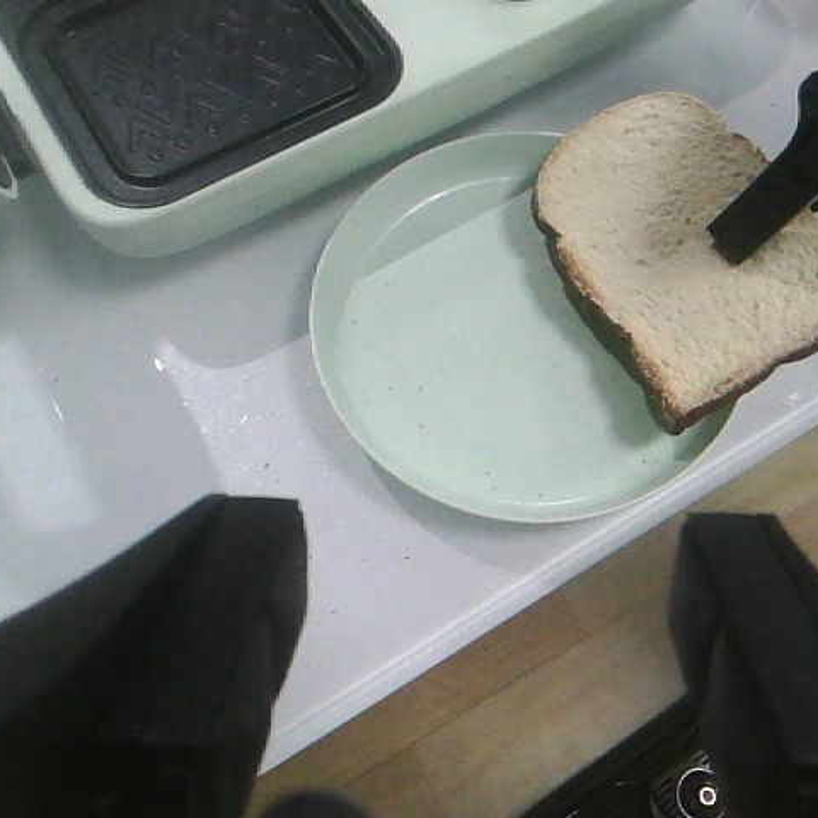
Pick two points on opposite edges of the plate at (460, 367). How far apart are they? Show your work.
Physical size ≈ 17.4 cm
Opposite edges: (385, 177), (598, 514)
Size in pixels = √((598 − 385)² + (514 − 177)²) = 399 px
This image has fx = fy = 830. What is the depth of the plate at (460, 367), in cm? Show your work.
Distance = focal length × physical size ÷ size in pixels = 830 × 17.4 ÷ 399 = 36.2 cm
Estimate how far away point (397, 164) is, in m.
0.400
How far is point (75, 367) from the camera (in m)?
0.352
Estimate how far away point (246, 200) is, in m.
0.339
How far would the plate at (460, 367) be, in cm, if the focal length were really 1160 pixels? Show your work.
Distance = focal length × physical size ÷ size in pixels = 1160 × 17.4 ÷ 399 = 50.6 cm
